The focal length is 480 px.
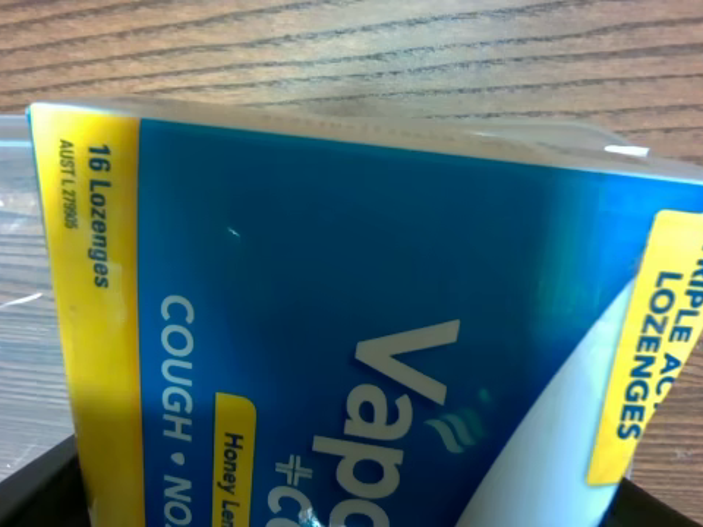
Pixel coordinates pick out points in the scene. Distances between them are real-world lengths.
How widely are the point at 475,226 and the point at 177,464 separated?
1.93 inches

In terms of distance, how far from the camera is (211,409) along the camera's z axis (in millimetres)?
59

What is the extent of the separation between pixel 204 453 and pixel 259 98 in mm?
144

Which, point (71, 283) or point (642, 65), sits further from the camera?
point (642, 65)

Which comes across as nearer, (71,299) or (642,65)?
(71,299)

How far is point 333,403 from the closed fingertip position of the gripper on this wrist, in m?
0.041

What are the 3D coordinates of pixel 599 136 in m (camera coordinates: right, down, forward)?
(0.088, -0.045, 0.175)

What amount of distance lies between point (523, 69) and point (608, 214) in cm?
13.7

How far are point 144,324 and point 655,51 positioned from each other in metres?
0.188

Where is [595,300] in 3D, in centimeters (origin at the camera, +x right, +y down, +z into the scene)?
(2.7, 0.4, 5.5)

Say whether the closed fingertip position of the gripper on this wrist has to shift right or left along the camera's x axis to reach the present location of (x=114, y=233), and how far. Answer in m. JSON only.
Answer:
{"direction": "left", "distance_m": 0.019}

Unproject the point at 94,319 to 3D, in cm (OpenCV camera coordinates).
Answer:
(-3.2, 0.7, 5.6)

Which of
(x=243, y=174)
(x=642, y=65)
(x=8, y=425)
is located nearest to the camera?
(x=243, y=174)

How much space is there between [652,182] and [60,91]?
200 millimetres

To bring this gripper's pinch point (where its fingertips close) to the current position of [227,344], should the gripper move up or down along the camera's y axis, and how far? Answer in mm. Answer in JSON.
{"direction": "up", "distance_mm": 25}

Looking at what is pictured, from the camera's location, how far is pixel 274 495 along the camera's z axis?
0.063 metres

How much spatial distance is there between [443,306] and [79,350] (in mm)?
45

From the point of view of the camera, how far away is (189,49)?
17.2 centimetres

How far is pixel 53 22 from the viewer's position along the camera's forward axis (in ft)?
0.559

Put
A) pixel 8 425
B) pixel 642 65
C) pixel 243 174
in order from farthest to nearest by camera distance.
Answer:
pixel 8 425 > pixel 642 65 > pixel 243 174

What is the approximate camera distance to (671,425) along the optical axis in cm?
20.2

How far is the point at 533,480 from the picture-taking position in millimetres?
62

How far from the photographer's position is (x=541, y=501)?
0.063m

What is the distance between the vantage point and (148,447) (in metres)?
0.062

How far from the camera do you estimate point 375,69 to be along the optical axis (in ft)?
0.563

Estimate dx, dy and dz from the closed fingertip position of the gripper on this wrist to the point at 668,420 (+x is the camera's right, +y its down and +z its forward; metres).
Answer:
(0.135, 0.029, 0.107)
